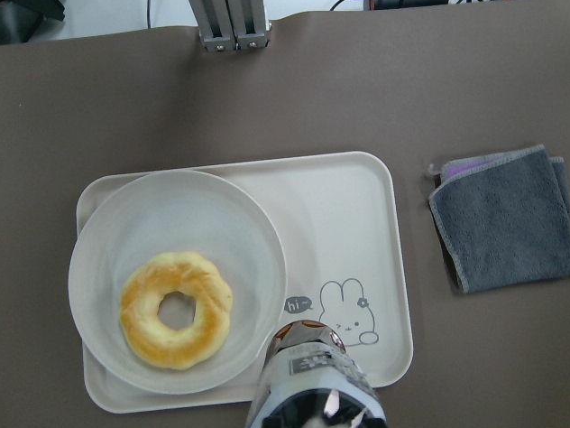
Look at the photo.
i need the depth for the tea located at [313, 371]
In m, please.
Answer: 0.210 m
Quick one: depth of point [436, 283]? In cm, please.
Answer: 40.5 cm
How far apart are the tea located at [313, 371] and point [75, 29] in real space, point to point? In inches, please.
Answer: 21.5 in
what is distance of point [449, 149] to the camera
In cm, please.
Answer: 41.8 cm
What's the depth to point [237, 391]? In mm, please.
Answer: 395 mm
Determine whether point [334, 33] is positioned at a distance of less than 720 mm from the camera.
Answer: yes
